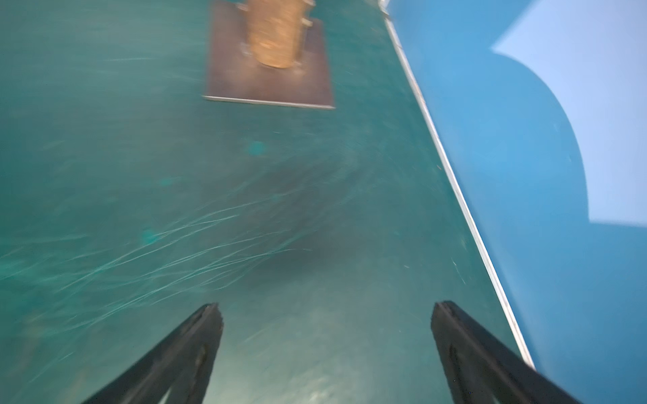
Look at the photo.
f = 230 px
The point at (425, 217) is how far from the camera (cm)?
28.1

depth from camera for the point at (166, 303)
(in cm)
18.0

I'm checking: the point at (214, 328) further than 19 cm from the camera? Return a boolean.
false

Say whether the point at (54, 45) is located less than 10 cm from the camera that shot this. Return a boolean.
false

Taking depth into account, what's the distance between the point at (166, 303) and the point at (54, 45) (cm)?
26.0

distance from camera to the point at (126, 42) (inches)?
9.7

